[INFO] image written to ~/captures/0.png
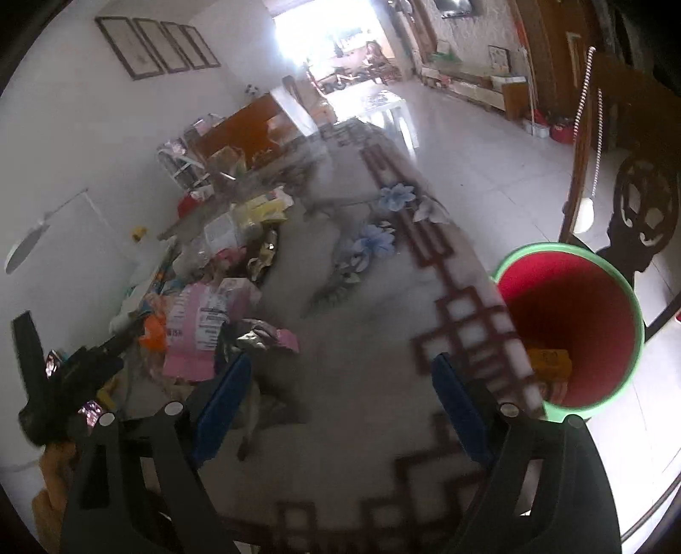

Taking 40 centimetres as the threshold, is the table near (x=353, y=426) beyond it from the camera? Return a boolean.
False

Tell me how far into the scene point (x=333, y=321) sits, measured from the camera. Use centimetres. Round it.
About 27 centimetres.

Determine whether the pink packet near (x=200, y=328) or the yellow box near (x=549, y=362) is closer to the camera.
The pink packet.

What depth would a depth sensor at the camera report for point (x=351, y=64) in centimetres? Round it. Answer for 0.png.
About 352 centimetres.

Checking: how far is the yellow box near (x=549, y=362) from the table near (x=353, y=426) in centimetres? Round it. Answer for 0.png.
About 34 centimetres.

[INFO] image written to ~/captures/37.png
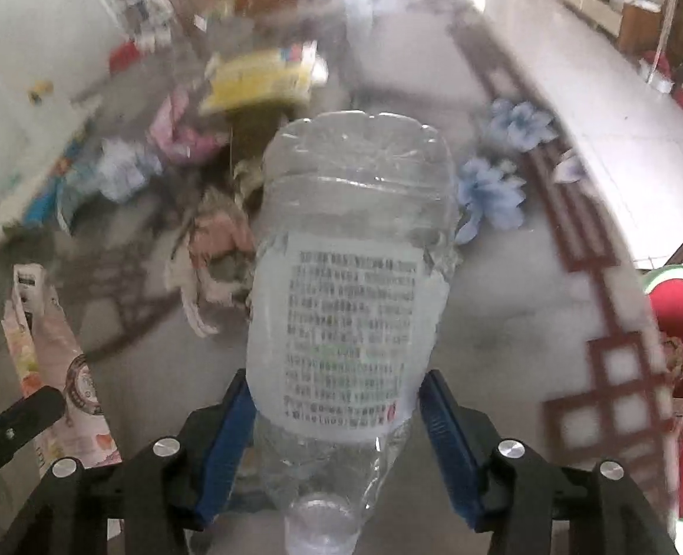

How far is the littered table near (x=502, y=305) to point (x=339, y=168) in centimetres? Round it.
About 14 centimetres.

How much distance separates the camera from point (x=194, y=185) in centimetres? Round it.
About 30 centimetres.

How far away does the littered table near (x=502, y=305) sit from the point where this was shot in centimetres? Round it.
About 19 centimetres.

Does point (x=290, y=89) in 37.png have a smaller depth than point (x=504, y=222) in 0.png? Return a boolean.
True

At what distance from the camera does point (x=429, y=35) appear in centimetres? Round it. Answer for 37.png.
About 35 centimetres.

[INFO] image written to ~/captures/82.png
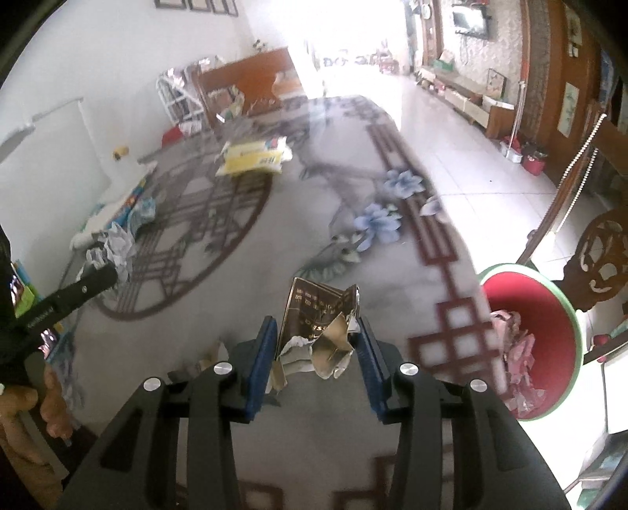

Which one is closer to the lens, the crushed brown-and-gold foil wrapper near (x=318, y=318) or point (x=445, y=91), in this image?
The crushed brown-and-gold foil wrapper near (x=318, y=318).

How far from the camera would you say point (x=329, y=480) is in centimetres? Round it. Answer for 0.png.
About 18 centimetres.

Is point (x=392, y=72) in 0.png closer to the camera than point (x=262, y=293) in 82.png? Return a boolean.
False

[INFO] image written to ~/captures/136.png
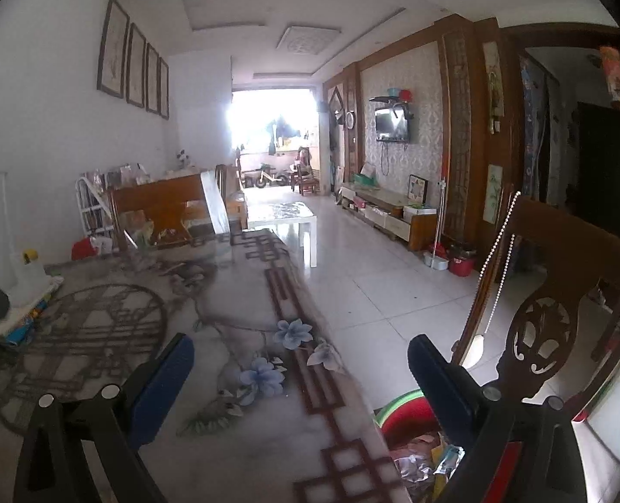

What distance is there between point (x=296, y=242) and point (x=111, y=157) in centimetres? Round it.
About 186 centimetres.

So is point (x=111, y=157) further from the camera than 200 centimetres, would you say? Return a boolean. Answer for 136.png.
False

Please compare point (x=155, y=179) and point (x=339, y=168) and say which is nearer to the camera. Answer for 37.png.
Point (x=339, y=168).

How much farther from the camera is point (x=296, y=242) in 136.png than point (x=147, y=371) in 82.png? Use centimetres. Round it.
244 centimetres.

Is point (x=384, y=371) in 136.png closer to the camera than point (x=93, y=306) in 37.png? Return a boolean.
False

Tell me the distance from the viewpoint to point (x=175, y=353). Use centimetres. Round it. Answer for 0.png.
About 22 centimetres.

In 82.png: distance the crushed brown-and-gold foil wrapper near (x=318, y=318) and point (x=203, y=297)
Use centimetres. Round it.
About 19 centimetres.

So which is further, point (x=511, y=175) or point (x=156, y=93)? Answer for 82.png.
Point (x=511, y=175).

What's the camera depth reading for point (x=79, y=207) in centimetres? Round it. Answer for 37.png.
About 34 centimetres.

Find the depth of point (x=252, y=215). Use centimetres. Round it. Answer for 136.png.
About 226 centimetres.

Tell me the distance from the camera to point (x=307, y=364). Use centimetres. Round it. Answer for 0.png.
About 26 centimetres.

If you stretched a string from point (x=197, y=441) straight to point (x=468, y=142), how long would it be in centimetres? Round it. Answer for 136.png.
About 252 centimetres.

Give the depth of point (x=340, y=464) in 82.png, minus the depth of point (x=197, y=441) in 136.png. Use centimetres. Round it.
-6 centimetres.

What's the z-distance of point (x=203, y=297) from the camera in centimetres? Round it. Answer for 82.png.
About 26 centimetres.

